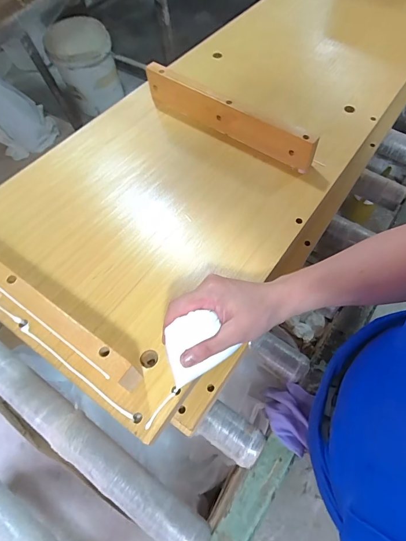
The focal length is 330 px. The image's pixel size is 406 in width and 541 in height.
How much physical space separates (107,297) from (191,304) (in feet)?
0.46

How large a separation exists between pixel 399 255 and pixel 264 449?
0.38 meters

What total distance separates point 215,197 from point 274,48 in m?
0.43

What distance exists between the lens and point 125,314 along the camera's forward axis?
40.3cm

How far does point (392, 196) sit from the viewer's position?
0.69 m

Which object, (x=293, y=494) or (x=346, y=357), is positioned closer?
(x=346, y=357)

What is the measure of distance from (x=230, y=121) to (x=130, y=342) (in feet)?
1.17

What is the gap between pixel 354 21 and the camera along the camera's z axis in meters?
0.79

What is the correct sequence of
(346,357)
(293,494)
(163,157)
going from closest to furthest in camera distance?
1. (346,357)
2. (163,157)
3. (293,494)

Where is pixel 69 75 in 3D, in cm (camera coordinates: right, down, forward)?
(-62.2, -92.4, 160.8)

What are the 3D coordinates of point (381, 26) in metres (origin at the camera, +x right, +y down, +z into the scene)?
(0.453, -0.620, 0.790)

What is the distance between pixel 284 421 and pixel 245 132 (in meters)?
0.46

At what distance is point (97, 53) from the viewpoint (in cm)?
155.5

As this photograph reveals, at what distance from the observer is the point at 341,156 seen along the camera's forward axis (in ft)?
1.69

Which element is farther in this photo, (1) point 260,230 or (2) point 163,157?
(2) point 163,157

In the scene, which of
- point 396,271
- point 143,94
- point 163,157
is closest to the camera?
point 396,271

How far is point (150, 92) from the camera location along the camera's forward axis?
0.57 meters

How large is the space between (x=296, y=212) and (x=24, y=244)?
0.37m

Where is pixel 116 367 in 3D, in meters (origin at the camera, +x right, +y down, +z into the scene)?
(-0.079, 0.089, 0.321)

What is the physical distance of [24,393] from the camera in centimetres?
61.0

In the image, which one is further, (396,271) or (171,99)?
(171,99)

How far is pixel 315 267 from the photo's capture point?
0.36 meters

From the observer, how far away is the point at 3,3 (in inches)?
40.60
